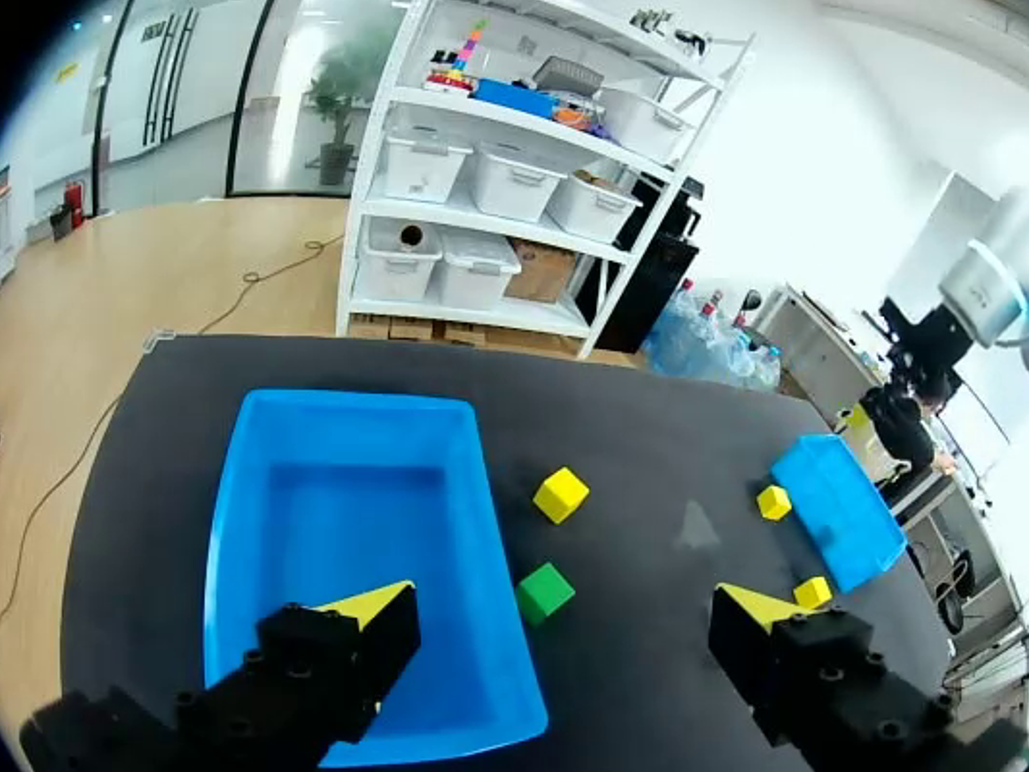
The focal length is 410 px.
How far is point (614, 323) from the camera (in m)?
1.94
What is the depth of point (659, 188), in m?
1.55
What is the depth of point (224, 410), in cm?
26.8
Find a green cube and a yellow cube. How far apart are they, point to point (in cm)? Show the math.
Green cube: pixel (541, 591), depth ≈ 26.8 cm
Yellow cube: pixel (564, 491), depth ≈ 33.0 cm
Gap in the image plane ≈ 6.5 cm
Depth gap = 33.0 - 26.8 = 6.2 cm
Straight-line distance = sqrt(gap in the image plane^2 + depth gap^2) = sqrt(6.5^2 + 6.2^2) = 9.0 cm
